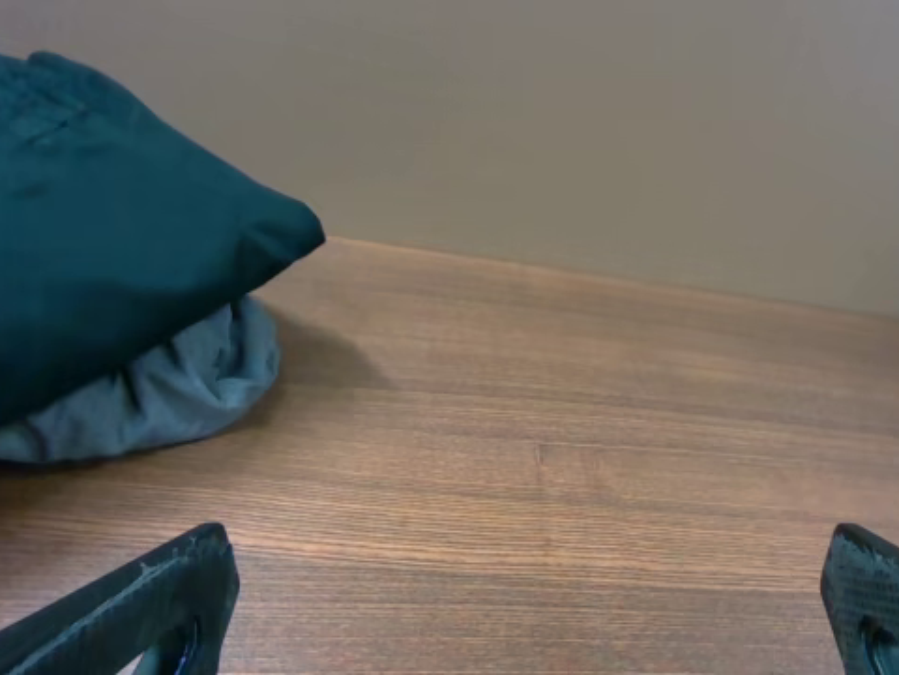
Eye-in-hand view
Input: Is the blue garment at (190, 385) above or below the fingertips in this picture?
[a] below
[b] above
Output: b
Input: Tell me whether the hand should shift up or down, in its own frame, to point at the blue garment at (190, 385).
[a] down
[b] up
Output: a
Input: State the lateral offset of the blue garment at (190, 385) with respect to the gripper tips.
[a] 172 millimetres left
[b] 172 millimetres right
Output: a
